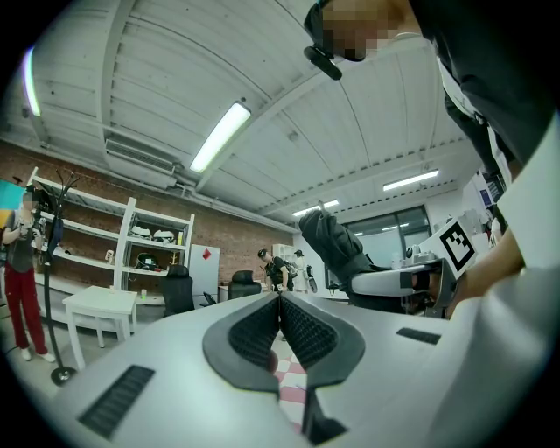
The distance of the surface at column 311, row 203 from the surface at column 290, row 153 is about 1.91 m.
Taking depth into account, the surface at column 272, row 250 and the surface at column 263, row 151 are 3.11 m apart.
The surface at column 290, row 153 is at a depth of 1.99 m.
In this image, the depth of the surface at column 263, row 151 is roughly 1.95 m.
Of the surface at column 207, row 149 and the surface at column 229, row 163, nearest the camera position is the surface at column 207, row 149.
The Euclidean distance from the surface at column 207, row 149 to the surface at column 385, row 134 measures 2.51 m.
